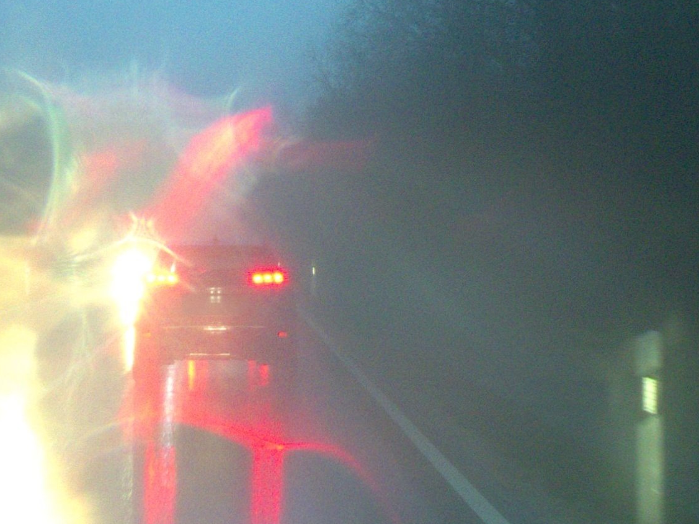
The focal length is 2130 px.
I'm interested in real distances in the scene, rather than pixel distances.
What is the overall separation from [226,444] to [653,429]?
10469 millimetres

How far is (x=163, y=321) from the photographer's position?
837 inches

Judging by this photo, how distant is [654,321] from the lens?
11.3 metres

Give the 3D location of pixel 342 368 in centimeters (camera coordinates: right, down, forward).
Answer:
(-7, 106, 2140)

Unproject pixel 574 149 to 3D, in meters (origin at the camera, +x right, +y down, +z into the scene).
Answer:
(6.50, -3.24, 61.91)

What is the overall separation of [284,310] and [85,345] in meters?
2.03

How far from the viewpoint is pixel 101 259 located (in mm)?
21215

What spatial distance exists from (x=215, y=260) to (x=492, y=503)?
9053 mm

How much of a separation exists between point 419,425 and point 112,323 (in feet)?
15.7

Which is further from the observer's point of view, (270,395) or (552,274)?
(270,395)

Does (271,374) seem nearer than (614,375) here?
No

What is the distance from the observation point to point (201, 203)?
2125cm

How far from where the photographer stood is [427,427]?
57.8 feet

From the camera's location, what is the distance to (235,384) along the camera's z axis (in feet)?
69.7

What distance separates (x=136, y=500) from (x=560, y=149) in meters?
42.1

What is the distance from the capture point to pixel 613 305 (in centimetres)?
1129

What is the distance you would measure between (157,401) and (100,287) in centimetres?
128

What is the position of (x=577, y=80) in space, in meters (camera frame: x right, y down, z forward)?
(6.59, -5.21, 61.93)

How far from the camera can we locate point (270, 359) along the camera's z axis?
2130 cm

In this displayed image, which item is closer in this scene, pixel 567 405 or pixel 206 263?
pixel 567 405

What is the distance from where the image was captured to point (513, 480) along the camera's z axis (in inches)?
568
